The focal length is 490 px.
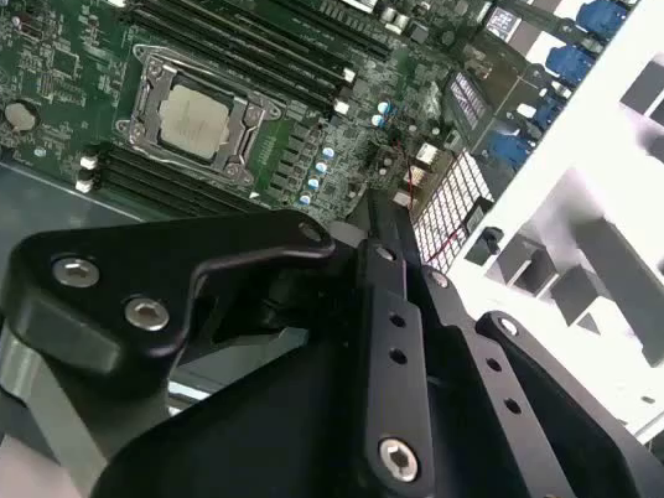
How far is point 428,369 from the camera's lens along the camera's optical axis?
0.106m

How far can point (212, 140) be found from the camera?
344mm

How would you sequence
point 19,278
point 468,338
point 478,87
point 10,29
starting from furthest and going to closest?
point 10,29, point 478,87, point 468,338, point 19,278

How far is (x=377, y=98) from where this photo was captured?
1.076 ft

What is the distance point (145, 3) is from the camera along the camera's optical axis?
30.1 centimetres

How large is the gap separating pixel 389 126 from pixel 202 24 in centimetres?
13.7

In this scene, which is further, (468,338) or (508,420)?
(468,338)

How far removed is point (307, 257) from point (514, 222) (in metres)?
0.125

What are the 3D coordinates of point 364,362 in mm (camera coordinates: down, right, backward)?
(18, 5, -80)

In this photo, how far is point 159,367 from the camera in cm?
7.1

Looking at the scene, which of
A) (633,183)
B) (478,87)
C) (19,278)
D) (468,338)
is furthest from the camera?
(633,183)

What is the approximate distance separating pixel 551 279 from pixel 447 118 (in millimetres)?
147

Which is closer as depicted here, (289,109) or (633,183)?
(289,109)

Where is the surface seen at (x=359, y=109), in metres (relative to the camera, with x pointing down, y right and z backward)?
(-0.095, 0.019, -0.333)

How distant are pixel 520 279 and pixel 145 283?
35.6 centimetres

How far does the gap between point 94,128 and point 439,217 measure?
0.249 m

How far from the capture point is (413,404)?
0.076 m

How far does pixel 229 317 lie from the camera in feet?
0.354

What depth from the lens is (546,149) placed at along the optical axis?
185 millimetres

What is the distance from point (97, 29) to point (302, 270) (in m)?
0.289

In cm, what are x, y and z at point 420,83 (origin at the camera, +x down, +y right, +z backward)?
(-10.9, 5.9, -32.1)

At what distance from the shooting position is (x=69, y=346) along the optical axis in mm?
70

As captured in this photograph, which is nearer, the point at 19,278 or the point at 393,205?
the point at 19,278
